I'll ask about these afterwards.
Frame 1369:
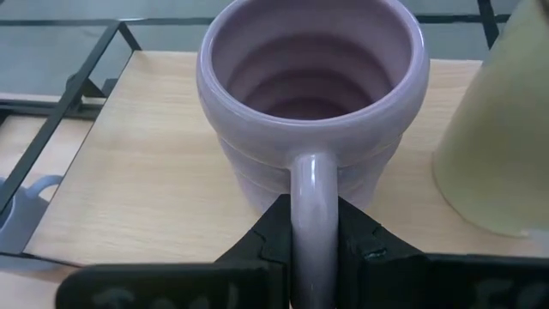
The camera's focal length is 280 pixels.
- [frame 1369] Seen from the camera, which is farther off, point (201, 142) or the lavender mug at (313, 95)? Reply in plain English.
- It's point (201, 142).
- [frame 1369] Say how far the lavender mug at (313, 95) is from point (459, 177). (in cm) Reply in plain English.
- They're about 9.1 cm apart.
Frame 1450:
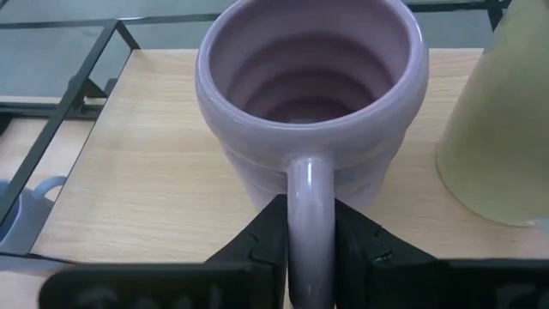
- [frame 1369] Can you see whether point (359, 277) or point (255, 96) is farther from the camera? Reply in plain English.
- Point (255, 96) is more distant.
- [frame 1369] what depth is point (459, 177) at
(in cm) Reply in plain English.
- 15.1 cm from the camera.
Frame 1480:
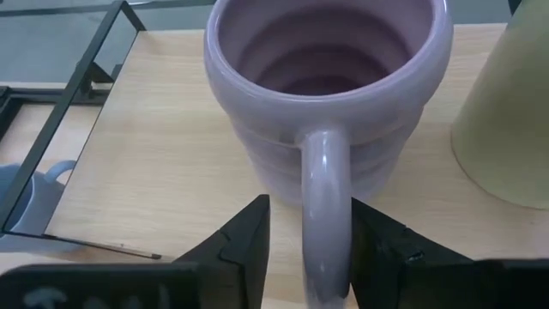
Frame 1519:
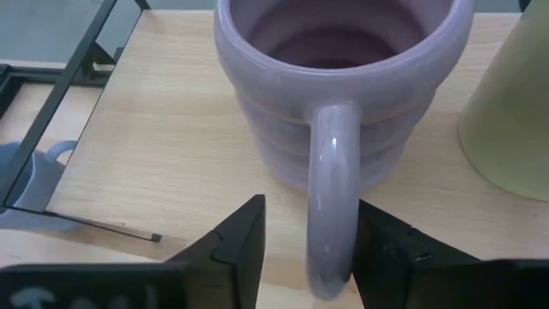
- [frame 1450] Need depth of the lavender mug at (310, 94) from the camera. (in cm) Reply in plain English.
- 16.1 cm.
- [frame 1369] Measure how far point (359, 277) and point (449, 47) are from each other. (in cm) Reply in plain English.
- Best guess: 192.4 cm.
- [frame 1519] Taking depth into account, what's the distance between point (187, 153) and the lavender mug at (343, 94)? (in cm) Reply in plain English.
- About 14.6 cm, straight-line.
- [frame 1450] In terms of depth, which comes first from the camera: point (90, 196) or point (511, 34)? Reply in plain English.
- Point (511, 34) is closest.
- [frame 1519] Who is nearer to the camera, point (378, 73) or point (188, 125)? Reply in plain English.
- Pretty sure it's point (378, 73).
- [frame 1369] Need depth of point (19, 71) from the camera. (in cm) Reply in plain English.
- That's 173.1 cm.
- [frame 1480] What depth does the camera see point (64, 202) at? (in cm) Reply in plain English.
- About 20.6 cm from the camera.
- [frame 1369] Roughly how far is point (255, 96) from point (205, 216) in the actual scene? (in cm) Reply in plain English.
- It's about 9.1 cm.
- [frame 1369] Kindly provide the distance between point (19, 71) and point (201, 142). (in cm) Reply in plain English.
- I get 221.6 cm.
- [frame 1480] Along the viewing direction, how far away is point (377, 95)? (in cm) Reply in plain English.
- It's roughly 8.0 cm from the lens.
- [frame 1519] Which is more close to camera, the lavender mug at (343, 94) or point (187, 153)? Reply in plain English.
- The lavender mug at (343, 94) is in front.
